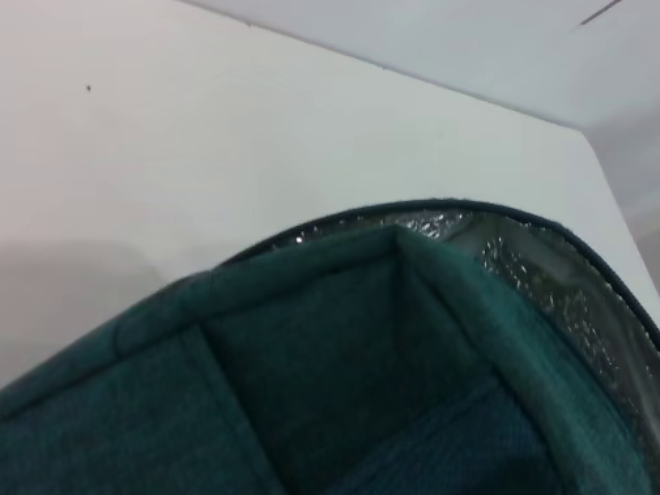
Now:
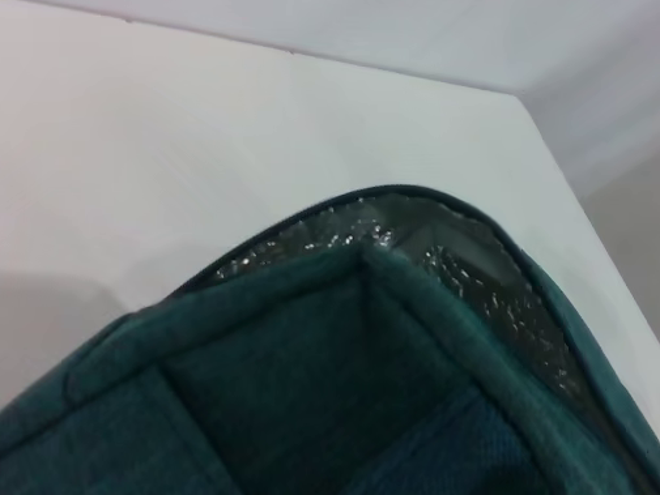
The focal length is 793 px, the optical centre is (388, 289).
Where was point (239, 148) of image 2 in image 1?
[332, 150]
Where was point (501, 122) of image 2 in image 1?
[566, 155]
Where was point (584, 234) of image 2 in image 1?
[636, 271]
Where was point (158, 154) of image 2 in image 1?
[264, 147]
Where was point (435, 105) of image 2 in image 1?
[508, 132]
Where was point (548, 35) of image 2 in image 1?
[621, 78]
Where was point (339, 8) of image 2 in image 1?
[434, 32]
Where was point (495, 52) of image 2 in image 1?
[570, 89]
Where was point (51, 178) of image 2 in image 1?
[175, 156]
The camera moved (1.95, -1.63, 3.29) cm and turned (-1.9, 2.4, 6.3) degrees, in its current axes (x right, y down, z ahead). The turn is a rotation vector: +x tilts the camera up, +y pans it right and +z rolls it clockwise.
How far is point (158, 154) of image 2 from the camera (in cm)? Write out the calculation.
Match in image 1: (264, 147)
Lens distortion: small
With the camera's turn undone = (264, 147) rotated by (1.9, -2.4, -6.3) degrees = (212, 135)
Shift in x = 212 − 158 = 54 px
Pixels from centre = 212 − 388 = -176 px
Depth = (focal length × move right − pixels from centre × move ahead) ÷ shift = (793 × 1.95 − (-176) × 3.29) ÷ 54 = (1546.35 − (-579.04)) ÷ 54 = 2125.39 ÷ 54 = 39.4 cm
